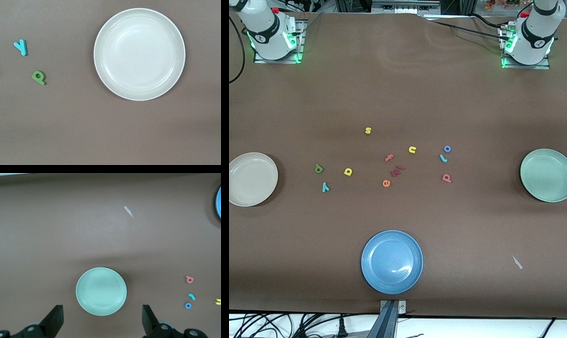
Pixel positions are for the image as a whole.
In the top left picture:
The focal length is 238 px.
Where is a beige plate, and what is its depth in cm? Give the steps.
Location: (139, 54)
Edges: (139, 8), (139, 101)
Apparent size = 101 − 8 = 93 px
Physical size ≈ 20.0 cm
Distance from the camera = focal length × physical size / apparent size = 238 × 20.0 / 93 = 51.2 cm
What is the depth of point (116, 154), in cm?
60.5
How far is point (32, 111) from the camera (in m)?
0.570
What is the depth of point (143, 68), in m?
0.538
